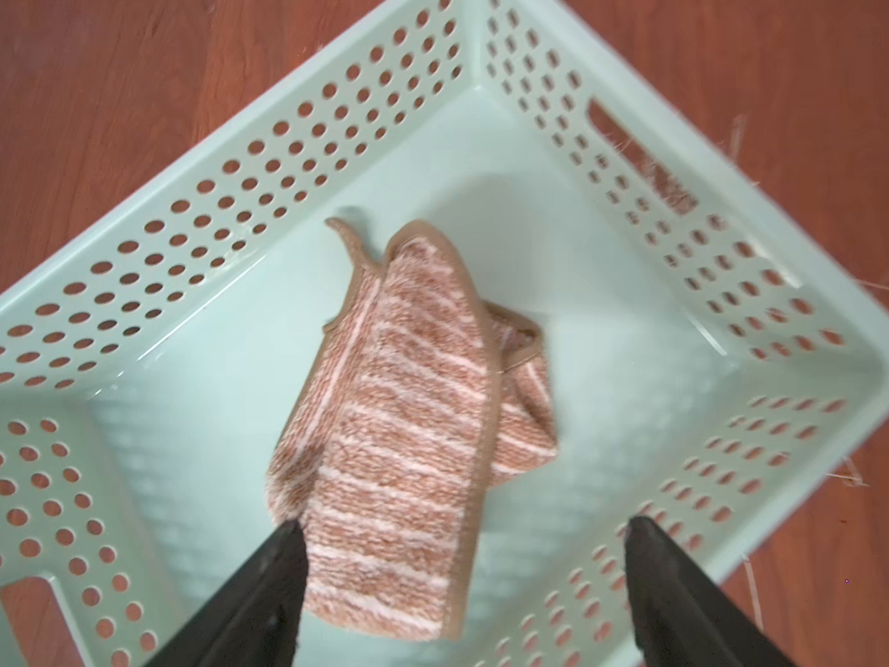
Before grasping, the arm should get the basket seen at (80, 428) into the image centre. Should the camera yaw left or right?
a) right
b) left

b

Pulling the basket seen at (80, 428) to centre it in the picture: is the trailing edge its left or right side?
a) right
b) left

b

